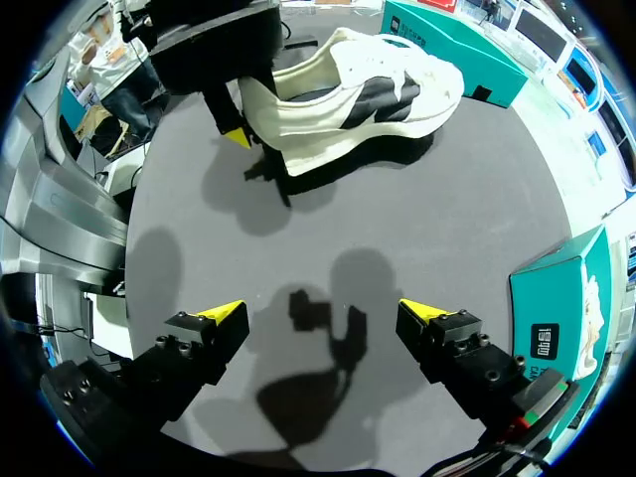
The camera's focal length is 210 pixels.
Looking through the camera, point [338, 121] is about 18.5 cm away.
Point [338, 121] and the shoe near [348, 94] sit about 3.0 cm from each other.
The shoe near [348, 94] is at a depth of 17.3 cm.
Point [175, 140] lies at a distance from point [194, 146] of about 6.5 cm.
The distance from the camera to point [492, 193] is 26.5 cm.
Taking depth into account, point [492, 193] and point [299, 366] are 38.4 cm apart.
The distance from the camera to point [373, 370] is 20.0 cm.
